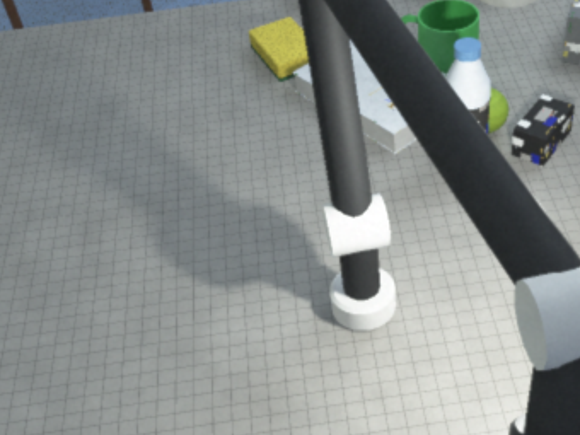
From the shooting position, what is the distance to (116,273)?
102.7 cm

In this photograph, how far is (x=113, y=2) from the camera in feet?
9.010

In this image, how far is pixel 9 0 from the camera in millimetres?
2354

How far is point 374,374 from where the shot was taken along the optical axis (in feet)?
2.883

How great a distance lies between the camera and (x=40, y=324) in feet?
3.230

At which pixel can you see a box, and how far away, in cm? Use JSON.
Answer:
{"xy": [543, 130], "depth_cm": 105.3}

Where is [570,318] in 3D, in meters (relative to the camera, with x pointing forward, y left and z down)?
(0.454, -0.148, 0.053)

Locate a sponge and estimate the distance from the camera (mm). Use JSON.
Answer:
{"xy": [280, 46], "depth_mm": 1275}

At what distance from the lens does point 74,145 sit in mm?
1211

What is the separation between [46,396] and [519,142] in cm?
61.8

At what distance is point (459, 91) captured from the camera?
0.995 meters

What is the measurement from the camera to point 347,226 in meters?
0.831

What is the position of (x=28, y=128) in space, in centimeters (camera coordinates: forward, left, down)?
(125.1, 36.1, -12.2)
